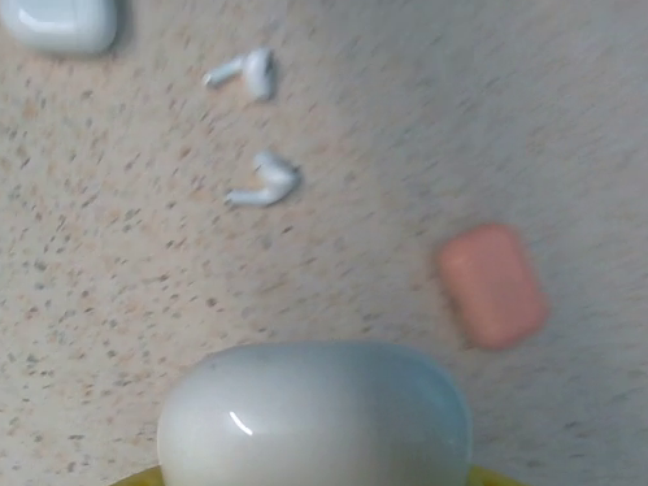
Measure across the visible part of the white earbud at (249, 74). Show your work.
Actual span ≈ 3.2 cm
Edge pixels: (205, 74), (274, 74)
Span in pixels = 274 - 205 = 69 px
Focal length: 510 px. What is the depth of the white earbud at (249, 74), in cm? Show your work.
Depth = focal length · actual span / span in pixels = 510 · 3.2 / 69 = 23.7 cm
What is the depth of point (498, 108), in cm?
27.6
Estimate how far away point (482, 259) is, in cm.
24.0
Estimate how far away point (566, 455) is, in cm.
26.6
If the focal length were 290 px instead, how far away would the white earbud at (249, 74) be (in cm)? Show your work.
Depth = focal length · actual span / span in pixels = 290 · 3.2 / 69 = 13.4 cm
